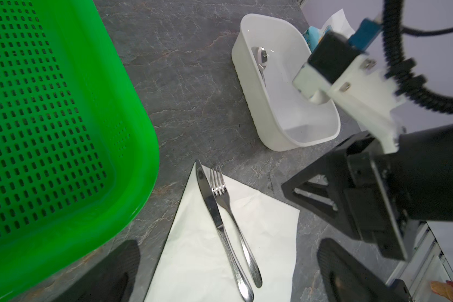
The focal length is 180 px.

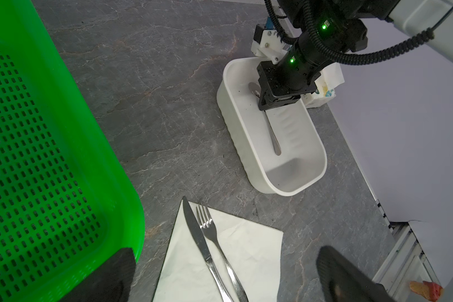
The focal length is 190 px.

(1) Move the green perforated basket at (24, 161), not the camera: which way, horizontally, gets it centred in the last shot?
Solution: right
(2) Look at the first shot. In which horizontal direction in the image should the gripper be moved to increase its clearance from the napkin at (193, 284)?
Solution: right
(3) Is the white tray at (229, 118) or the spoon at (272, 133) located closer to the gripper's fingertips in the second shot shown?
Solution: the white tray
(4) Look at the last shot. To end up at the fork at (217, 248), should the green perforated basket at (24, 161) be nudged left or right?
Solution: right
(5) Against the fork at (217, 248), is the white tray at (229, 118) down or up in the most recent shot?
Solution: up
